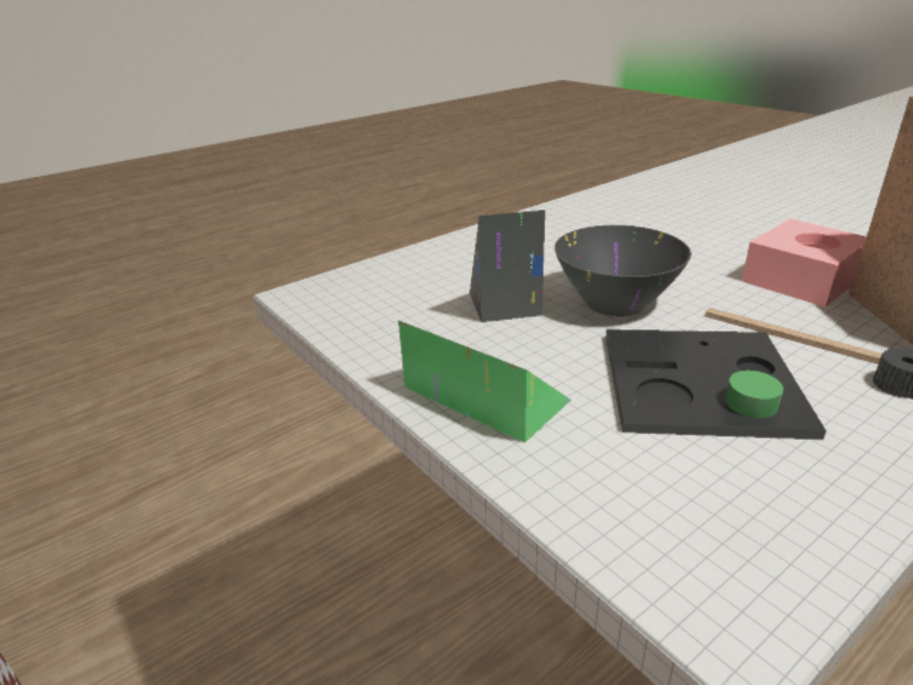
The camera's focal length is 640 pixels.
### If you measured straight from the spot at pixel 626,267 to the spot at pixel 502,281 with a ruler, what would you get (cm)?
13.6 centimeters

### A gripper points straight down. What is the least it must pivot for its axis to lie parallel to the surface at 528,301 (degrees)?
0 degrees

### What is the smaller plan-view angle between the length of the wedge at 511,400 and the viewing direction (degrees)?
49 degrees

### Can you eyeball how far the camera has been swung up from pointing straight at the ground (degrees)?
59 degrees

